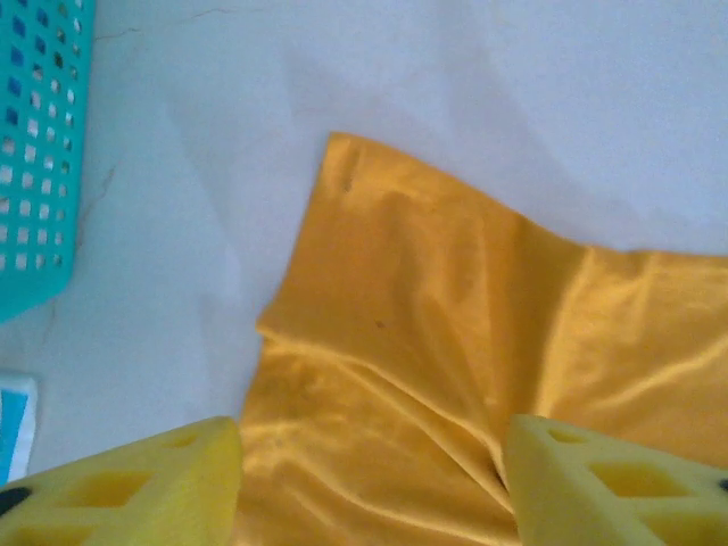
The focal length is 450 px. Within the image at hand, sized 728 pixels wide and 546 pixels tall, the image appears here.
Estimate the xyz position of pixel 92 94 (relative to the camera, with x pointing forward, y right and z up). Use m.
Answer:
(0.218, -0.134, 0.087)

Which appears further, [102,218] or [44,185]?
[102,218]

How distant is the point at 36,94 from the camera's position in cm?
17.3

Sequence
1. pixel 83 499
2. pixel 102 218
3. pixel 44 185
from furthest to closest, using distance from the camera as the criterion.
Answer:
pixel 102 218 > pixel 44 185 > pixel 83 499

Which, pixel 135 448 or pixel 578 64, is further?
pixel 578 64

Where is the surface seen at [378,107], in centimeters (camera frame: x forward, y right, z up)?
(21.1, 0.6, 7.8)

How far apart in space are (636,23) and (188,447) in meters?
0.249

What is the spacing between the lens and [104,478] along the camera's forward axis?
71 millimetres

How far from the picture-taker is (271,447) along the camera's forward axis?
216 millimetres

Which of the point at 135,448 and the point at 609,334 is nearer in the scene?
the point at 135,448

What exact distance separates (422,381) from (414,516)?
6.5cm

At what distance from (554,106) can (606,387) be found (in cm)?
13.3

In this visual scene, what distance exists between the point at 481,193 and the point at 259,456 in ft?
0.541

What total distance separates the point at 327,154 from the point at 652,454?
17.6cm

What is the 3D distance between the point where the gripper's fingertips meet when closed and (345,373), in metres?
0.122

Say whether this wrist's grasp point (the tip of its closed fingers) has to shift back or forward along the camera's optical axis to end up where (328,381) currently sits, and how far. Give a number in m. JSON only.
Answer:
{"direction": "forward", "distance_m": 0.121}

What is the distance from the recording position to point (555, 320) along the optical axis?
0.677 ft

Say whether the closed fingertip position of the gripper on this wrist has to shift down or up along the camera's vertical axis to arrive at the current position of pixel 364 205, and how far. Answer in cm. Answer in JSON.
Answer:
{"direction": "up", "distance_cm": 6.6}

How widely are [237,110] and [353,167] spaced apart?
6.3 centimetres

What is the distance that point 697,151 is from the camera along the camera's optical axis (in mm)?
204

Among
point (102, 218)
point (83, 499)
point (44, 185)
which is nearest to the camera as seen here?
point (83, 499)

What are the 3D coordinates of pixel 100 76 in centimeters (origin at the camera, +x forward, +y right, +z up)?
(21.7, -13.0, 9.6)

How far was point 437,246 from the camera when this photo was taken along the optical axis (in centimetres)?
21.0

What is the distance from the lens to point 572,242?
0.678 feet

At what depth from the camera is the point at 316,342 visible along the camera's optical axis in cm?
20.3

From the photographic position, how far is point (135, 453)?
75 mm

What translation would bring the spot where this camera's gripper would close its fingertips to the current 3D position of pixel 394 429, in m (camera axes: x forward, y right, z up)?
(0.119, 0.012, -0.040)
